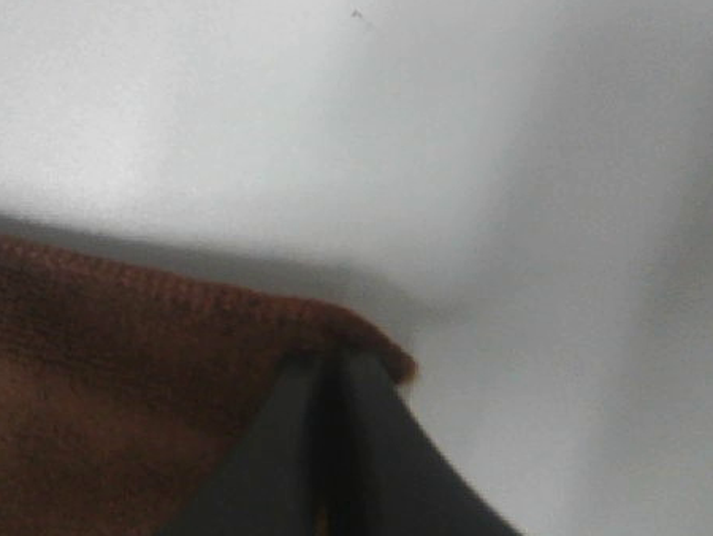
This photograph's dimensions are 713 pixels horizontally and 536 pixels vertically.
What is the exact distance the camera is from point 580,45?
132mm

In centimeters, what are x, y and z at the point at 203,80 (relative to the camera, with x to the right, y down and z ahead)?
(-2.6, -3.1, 13.0)

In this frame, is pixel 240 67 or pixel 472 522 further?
pixel 240 67

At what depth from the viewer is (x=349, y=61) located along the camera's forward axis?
0.429 ft

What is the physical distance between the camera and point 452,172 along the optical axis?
13.5 centimetres

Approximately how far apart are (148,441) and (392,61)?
7.8 cm

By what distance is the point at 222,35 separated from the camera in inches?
5.08

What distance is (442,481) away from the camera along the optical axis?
3.32 inches

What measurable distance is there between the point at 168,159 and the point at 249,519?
0.074 metres

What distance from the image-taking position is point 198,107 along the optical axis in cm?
13.1

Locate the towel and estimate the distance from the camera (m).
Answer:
(10,427), 0.139 m

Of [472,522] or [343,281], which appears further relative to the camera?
[343,281]

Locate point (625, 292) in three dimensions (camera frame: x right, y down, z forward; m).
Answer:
(0.046, 0.004, 0.139)

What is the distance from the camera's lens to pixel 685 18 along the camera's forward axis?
5.16 inches

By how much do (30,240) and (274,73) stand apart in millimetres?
50

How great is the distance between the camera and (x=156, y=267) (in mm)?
135
